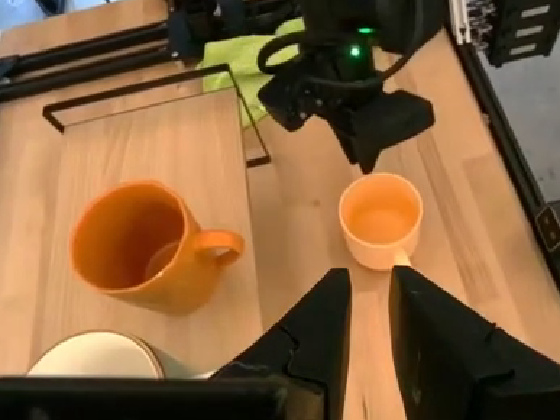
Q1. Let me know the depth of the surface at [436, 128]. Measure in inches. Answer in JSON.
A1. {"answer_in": 24.1}

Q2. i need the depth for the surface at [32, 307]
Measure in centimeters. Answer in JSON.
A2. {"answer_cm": 62.2}

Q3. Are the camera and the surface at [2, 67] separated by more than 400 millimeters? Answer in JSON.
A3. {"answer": true}

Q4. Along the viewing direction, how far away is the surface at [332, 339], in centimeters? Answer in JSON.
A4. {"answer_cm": 7.0}

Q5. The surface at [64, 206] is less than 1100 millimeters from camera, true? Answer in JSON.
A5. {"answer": true}

